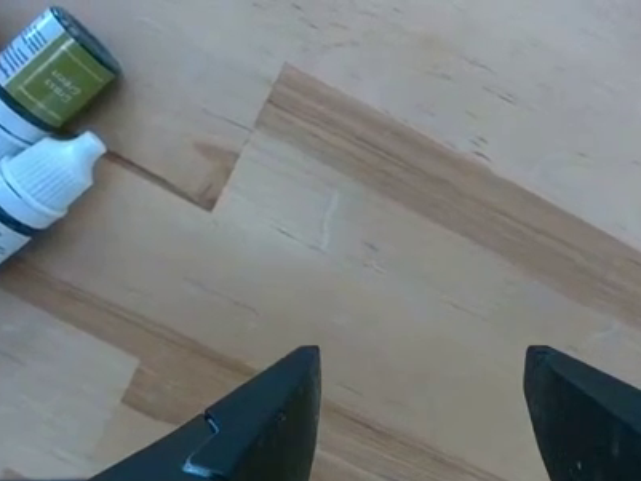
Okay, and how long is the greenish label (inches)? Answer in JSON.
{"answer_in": 0.7}
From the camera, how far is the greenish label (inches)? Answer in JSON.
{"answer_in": 4.7}
